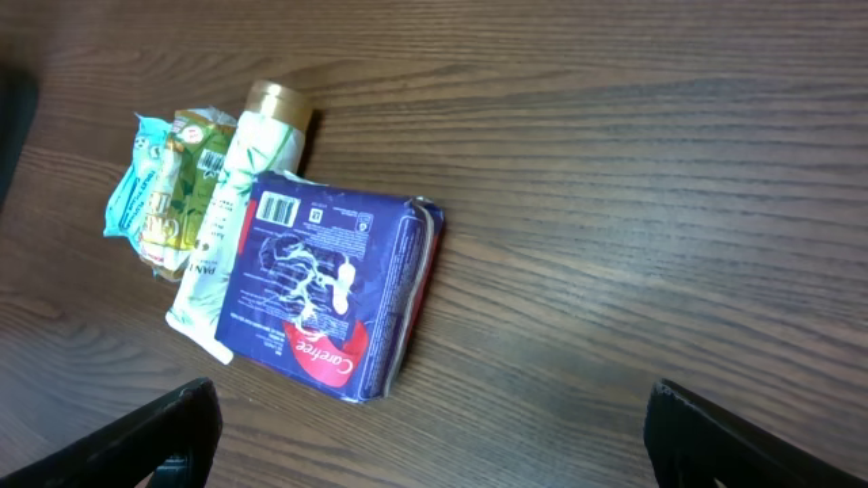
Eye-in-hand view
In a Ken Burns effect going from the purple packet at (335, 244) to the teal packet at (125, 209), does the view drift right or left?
left
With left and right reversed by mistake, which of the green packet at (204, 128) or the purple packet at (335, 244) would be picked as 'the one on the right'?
the green packet
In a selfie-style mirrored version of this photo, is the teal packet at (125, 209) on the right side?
yes
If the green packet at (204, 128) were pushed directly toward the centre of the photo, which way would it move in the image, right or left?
right
